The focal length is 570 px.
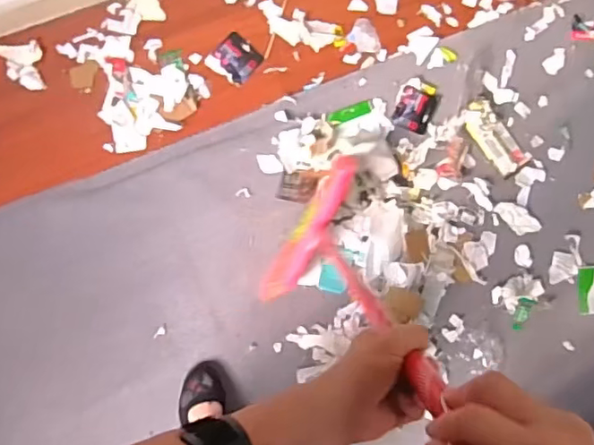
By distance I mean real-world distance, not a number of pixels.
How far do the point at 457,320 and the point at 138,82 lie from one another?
3.138ft

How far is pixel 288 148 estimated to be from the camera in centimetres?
136.4

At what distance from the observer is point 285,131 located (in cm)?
137.0

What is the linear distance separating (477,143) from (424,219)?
0.796ft

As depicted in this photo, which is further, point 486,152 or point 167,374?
point 486,152

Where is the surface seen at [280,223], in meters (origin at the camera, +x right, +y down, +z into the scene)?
(-0.036, 0.004, 1.348)

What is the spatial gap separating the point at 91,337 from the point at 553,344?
112.9 cm

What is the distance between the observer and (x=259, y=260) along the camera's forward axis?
133.7 centimetres

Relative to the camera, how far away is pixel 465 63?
1467mm

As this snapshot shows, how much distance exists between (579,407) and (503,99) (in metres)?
0.826

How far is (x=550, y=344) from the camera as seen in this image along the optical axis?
1419mm

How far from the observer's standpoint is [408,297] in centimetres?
133.7

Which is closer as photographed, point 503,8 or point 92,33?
point 92,33

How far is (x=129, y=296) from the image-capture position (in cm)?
130.9

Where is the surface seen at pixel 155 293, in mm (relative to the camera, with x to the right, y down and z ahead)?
(-323, 165, 1314)

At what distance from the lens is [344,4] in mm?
1451

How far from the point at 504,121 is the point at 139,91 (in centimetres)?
91.1

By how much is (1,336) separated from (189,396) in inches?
16.70

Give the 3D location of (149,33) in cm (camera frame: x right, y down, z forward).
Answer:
(-34.6, -44.3, 138.9)

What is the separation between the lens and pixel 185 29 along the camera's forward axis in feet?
4.605
